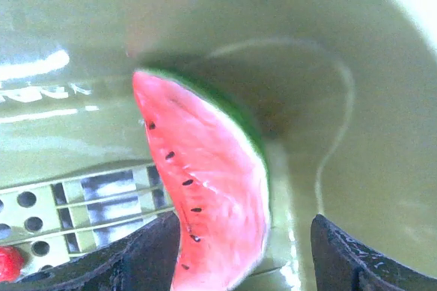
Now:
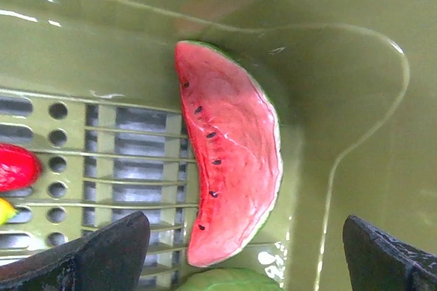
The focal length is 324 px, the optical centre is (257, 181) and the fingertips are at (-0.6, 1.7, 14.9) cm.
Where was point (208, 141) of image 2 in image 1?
[185, 188]
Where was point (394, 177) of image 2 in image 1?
[372, 185]
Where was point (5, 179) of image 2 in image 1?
out of view
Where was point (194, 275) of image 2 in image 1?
out of view
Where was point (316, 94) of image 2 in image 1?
[281, 107]
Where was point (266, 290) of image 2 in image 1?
out of view
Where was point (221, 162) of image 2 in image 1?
[201, 210]
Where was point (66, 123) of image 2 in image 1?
[38, 208]
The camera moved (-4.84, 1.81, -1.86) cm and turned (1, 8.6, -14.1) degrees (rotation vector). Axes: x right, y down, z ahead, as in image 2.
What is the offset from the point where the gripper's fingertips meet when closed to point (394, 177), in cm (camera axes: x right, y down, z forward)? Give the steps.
Match in image 1: (372, 185)
Lens distortion: small
Without the rotation = (372, 185) rotated by (-1, -8.6, 14.1) degrees = (315, 211)
Disparity in x = 315 - 394 = -79 px
Pixels from centre = 315 - 257 = 58 px
Depth = (focal length * move right - pixels from centre * move ahead) / disparity = (324 * (-4.84) - 58 * (-1.86)) / (-79) = (-1568.16 - (-107.88)) / (-79) = -1460.28 / (-79) = 18.5 cm
Right of the camera = (x - centre x) * depth / focal length = (394 - 257) * 18.5 / 324 = 7.8 cm
Down from the camera = (y - centre y) * depth / focal length = (177 - 181) * 18.5 / 324 = -0.2 cm
From the fingertips = (right, down, depth) - fingertips = (7.8, -0.2, 18.5) - (-0.6, 1.7, 14.9) = (8.4, -1.9, 3.6) cm
Between the fingers? no
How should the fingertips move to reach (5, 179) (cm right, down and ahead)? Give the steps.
Match in image 1: out of view, so can't triangulate
Estimated depth ≈ 16.5 cm
Right of the camera ≈ -13.0 cm
Down from the camera ≈ -0.1 cm
From the fingertips = (right, down, depth) - fingertips = (-13.0, -0.1, 16.5) - (-0.6, 1.7, 14.9) = (-12.4, -1.8, 1.6) cm
Between the fingers? no
